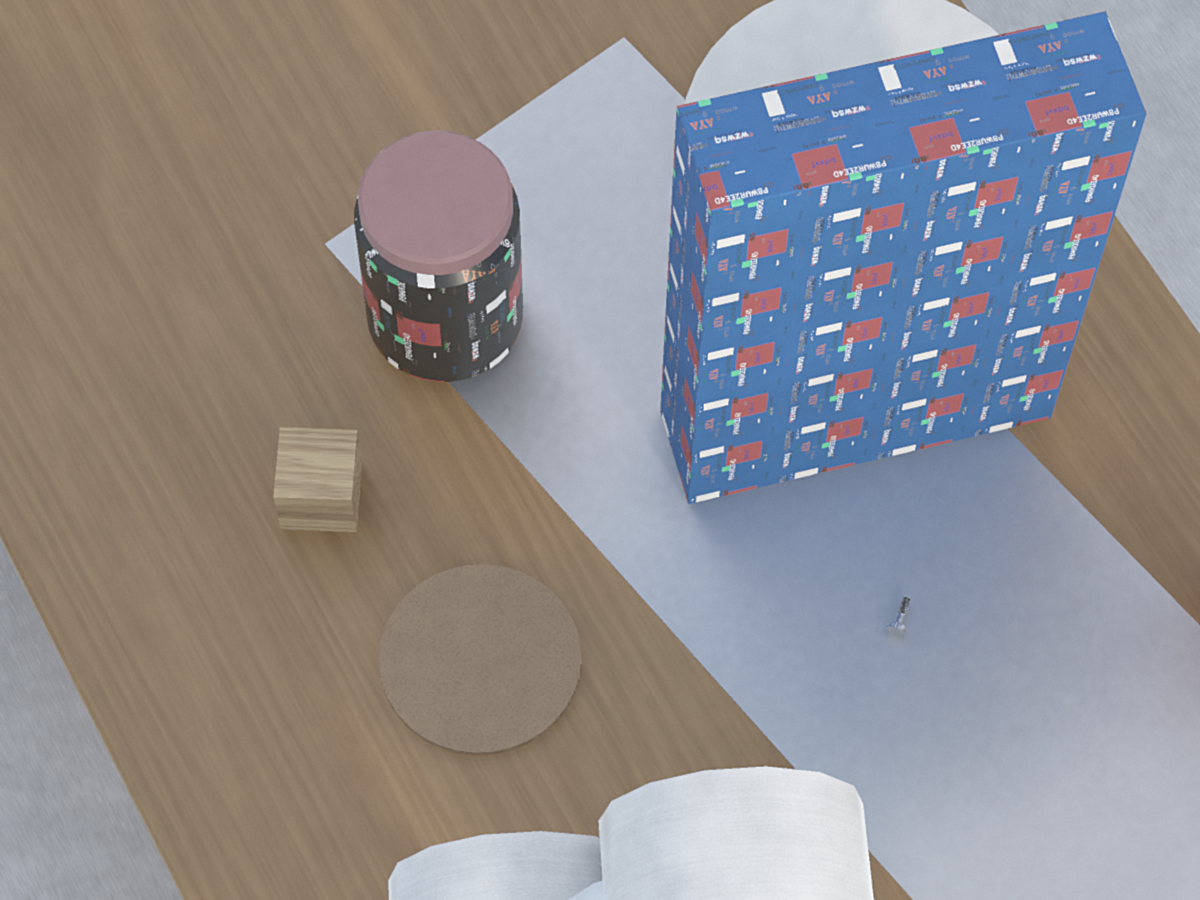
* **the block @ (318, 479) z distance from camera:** 1.50 m
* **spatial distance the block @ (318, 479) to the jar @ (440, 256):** 0.13 m
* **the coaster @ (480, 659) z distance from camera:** 1.50 m
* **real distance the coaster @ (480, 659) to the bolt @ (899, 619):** 0.21 m
